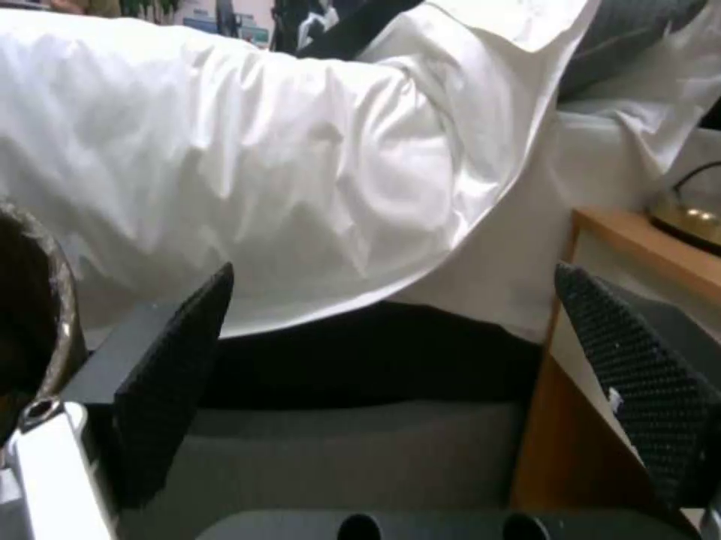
Q: Need to know the nearer one: pixel (626,382) or pixel (256,79).
A: pixel (626,382)
Q: In the actual world, pixel (243,222) is how far from pixel (557,476) in mm?
A: 586
Q: Ranking pixel (243,222) and pixel (576,139) by distance from the camera, which comes out farther?
A: pixel (576,139)
Q: How far does the camera sit from pixel (470,307) in mm?
A: 515
Q: Which is nearest the camera out of pixel (557,476) and pixel (331,45)?
A: pixel (331,45)
Q: What is the true 3D distance from pixel (331,45) to pixel (626,382) in mm?
A: 447
